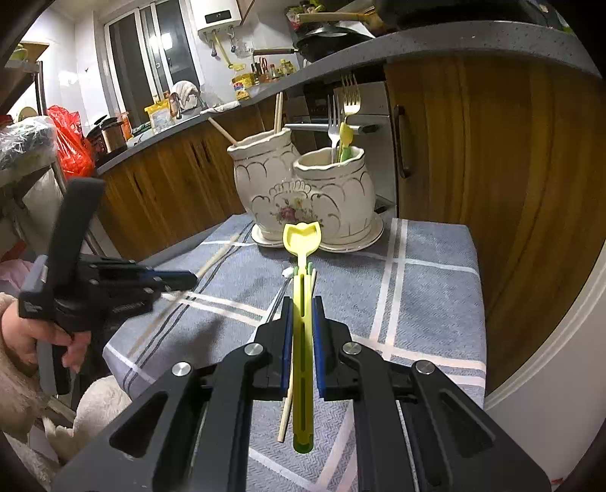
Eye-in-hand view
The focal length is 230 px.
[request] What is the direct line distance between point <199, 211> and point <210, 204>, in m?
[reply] about 0.088 metres
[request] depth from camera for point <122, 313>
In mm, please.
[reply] about 126 millimetres
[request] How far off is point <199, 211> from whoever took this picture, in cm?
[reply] about 136.0 centimetres
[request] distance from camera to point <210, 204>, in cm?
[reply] about 136.8 centimetres
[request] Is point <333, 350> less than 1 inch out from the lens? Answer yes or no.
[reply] no
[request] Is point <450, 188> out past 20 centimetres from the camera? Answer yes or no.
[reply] yes
